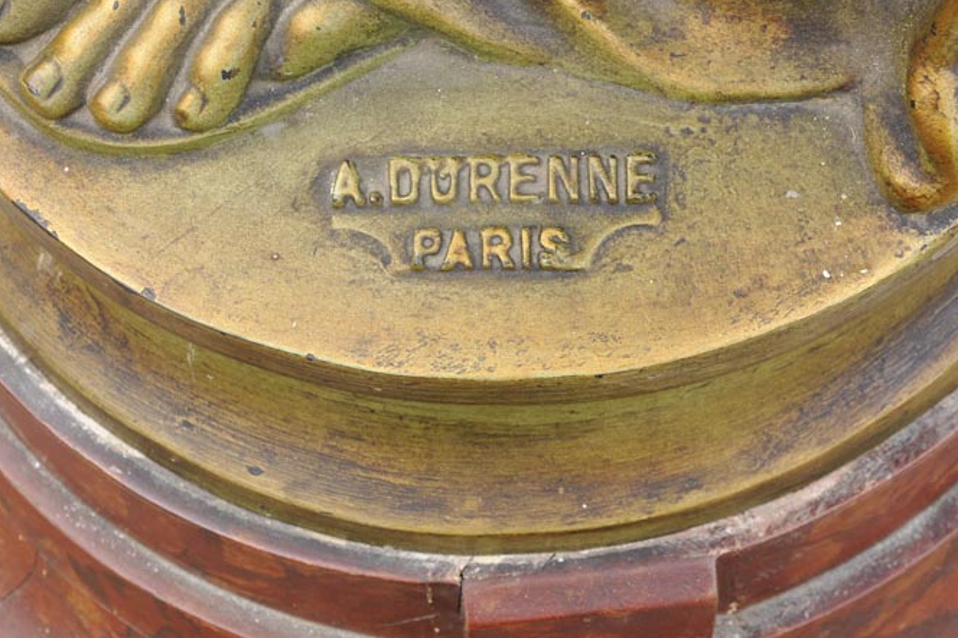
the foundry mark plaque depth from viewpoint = 14.6 inches
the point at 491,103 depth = 14.8 inches
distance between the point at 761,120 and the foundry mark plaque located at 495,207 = 1.7 inches
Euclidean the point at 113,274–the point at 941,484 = 5.4 inches
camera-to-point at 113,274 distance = 14.4 inches
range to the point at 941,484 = 15.7 inches
